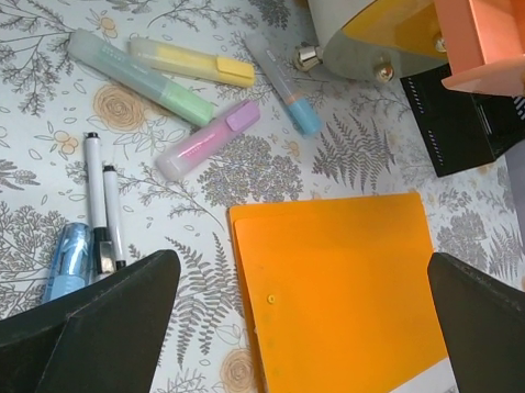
Prompt: How much distance separates the camera from the green highlighter at pixel (x=89, y=49)?
Options: 12.6 inches | 18.3 inches
Response: 12.6 inches

Prompt: On which side, left or right, of the fingers is the yellow highlighter at pixel (x=163, y=56)?
Options: right | left
Response: left

Prompt: Euclidean distance, fingertips → the lilac highlighter at pixel (x=175, y=163)?
Options: 9.0 inches | 16.8 inches
Response: 9.0 inches

Prompt: If I wanted my jaws lined up with the green highlighter at pixel (x=89, y=49), how far would I slide sideways?
Options: left 6.4 inches | right 6.4 inches
Response: left 6.4 inches

